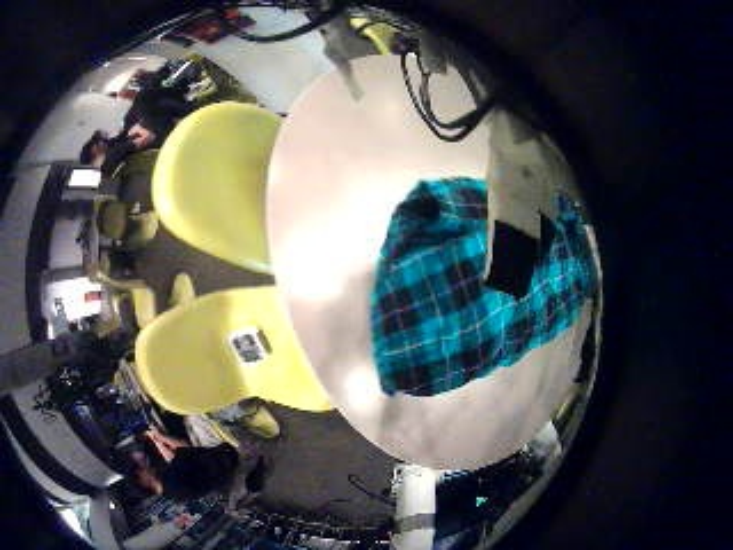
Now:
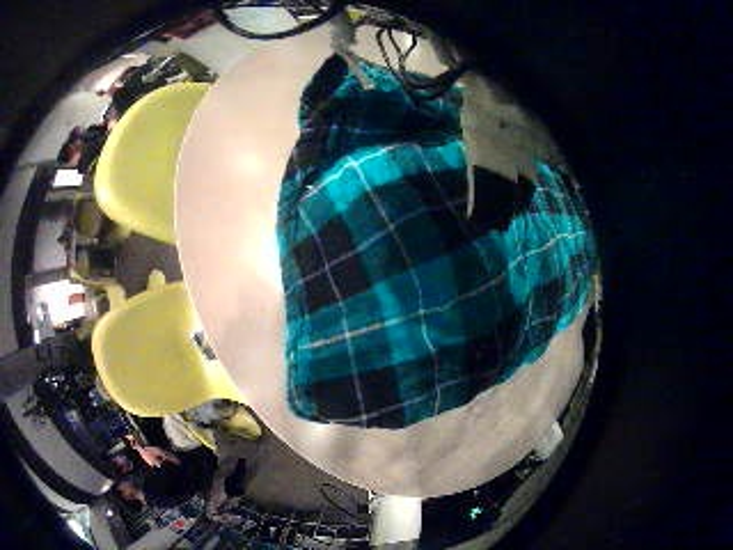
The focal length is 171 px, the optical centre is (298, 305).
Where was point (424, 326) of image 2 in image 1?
[443, 345]
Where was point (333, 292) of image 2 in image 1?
[399, 325]
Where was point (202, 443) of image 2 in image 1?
[225, 440]
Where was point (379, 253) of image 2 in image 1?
[425, 306]
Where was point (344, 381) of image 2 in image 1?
[407, 371]
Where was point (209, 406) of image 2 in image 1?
[235, 405]
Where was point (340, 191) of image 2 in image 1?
[409, 272]
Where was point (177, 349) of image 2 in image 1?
[217, 351]
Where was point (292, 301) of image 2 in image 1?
[376, 327]
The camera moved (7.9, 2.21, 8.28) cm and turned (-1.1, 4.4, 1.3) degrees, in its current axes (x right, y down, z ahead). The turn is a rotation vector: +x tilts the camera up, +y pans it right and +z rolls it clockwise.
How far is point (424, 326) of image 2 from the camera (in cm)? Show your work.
In image 1: (443, 345)
Lens distortion: too large to triangulate
Estimated depth ≈ 7.3 cm
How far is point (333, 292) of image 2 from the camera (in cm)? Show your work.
In image 1: (399, 325)
Lens distortion: too large to triangulate
Estimated depth ≈ 10.0 cm
